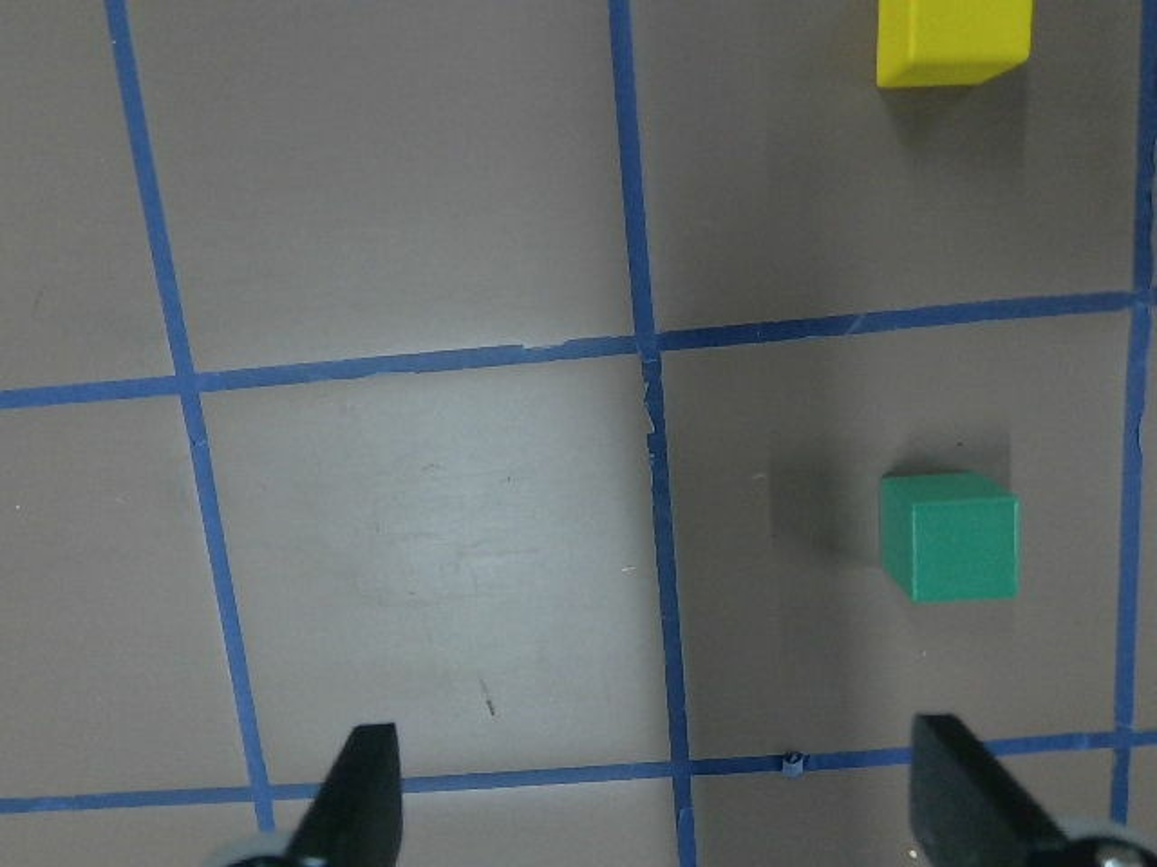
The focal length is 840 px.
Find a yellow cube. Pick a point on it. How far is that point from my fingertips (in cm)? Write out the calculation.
Where the fingertips would meet: at (648, 737), depth ≈ 16.0 cm
Yellow cube: at (937, 44), depth ≈ 34.5 cm
Forward = object depth − fingertip depth = 34.5 − 16.0 = 18.5 cm
Right of the fingertips ≈ 13.4 cm
Down from the fingertips ≈ -22.0 cm
Straight-line distance = √(forward² + right² + down²) = √(18.5² + 13.4² + (-22.0)²) = 31.7 cm
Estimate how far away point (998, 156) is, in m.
0.40
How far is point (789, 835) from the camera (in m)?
0.47
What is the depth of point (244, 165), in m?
0.41
